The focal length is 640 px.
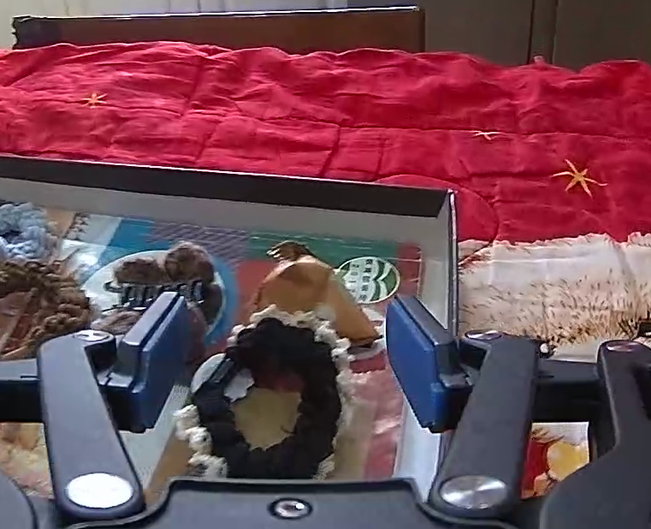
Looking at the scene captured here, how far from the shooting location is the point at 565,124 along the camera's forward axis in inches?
15.92

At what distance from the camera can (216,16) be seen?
624 millimetres

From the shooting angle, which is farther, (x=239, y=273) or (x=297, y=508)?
(x=239, y=273)

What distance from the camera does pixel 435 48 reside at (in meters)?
1.291

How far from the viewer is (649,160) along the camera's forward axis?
36.1 cm

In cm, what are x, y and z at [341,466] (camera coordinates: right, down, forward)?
(0.6, 7.3, 22.3)

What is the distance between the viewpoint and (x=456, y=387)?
3.89 inches

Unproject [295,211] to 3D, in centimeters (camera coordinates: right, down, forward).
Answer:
(-1.5, -2.6, 31.2)

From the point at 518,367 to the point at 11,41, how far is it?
2181 mm

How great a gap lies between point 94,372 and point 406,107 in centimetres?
37.4

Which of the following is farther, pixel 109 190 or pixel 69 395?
pixel 109 190

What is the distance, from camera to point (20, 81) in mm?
495

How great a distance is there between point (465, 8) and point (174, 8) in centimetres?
89.4

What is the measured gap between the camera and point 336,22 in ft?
1.900

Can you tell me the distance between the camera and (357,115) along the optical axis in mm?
431

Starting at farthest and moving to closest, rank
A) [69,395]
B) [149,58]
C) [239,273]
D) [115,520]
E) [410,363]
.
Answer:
1. [149,58]
2. [239,273]
3. [410,363]
4. [69,395]
5. [115,520]

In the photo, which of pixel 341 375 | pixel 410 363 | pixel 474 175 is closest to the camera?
pixel 410 363

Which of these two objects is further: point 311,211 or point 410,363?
point 311,211

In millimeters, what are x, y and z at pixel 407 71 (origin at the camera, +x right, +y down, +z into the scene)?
(64, -146, 470)

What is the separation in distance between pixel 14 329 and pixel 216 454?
4.56 inches

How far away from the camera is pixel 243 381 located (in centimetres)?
23.9

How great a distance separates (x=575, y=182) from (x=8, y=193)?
33.2cm

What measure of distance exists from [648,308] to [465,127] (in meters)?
0.190
